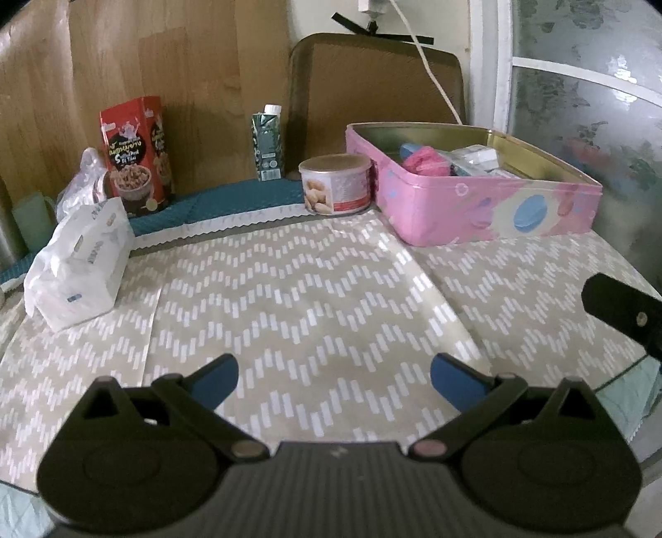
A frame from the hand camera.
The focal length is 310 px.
Query: What's the camera depth reading for point (507, 222)? In centimeters, please. Just the number.
Result: 27.7
Query: How far back is point (532, 170) relative to point (264, 256), as seen by the camera? In centimeters, please. Just the number.
Result: 14.4
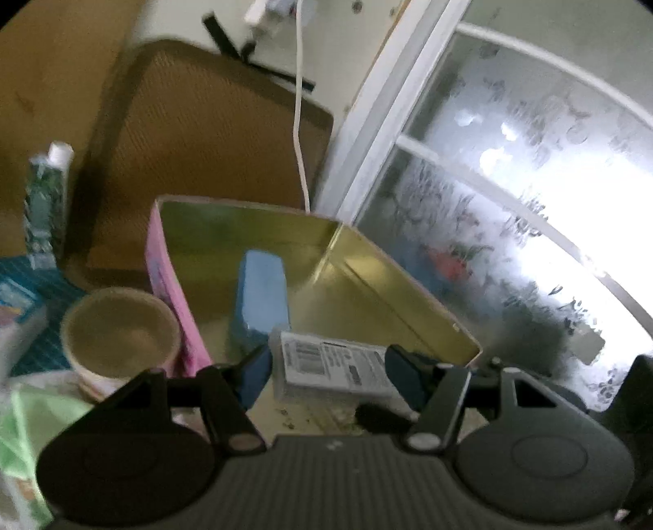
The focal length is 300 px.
Query: What's the camera depth reading for point (381, 485)? In centimeters, please. Just the number.
Result: 4.7
Query: How far back is point (390, 312) relative to point (124, 393), as seen by the camera? In centimeters, please. Just the number.
Result: 34.8
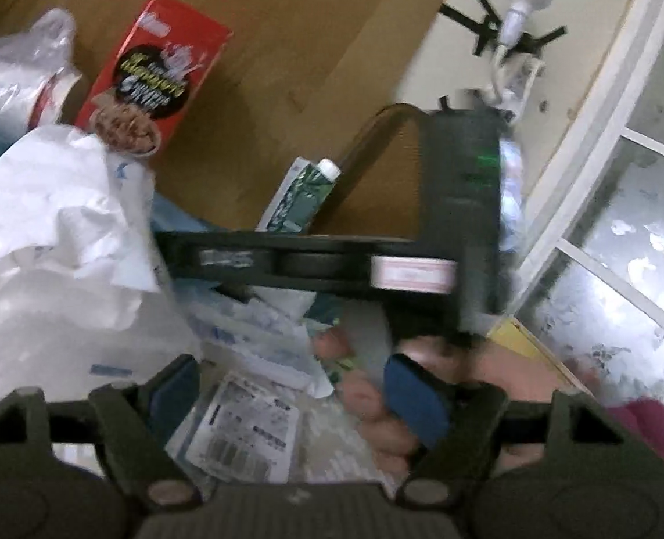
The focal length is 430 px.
Query: What's the camera depth reading for point (264, 39)? In centimeters, please. Just the number.
Result: 42.9
Query: How far back is point (419, 61) relative to point (237, 377), as seen by the camera? In centimeters, please. Just the number.
Result: 31.7
